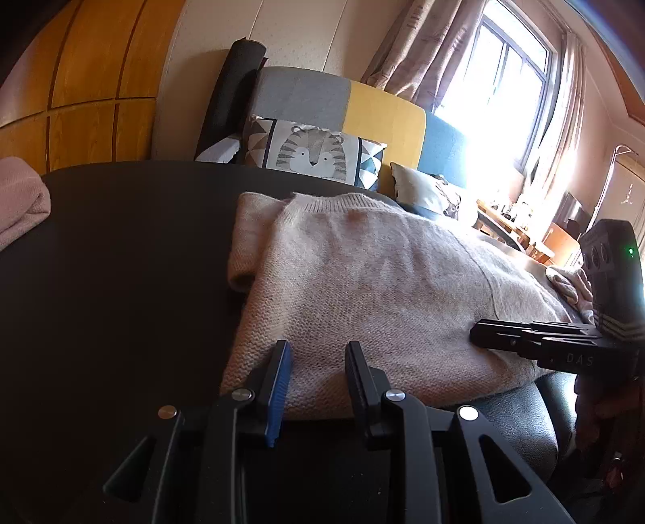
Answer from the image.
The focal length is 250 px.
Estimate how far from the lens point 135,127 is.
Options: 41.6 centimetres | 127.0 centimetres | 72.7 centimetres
72.7 centimetres

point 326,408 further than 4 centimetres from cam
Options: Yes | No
Yes

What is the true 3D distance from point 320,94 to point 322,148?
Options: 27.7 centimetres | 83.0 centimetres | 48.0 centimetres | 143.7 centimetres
27.7 centimetres

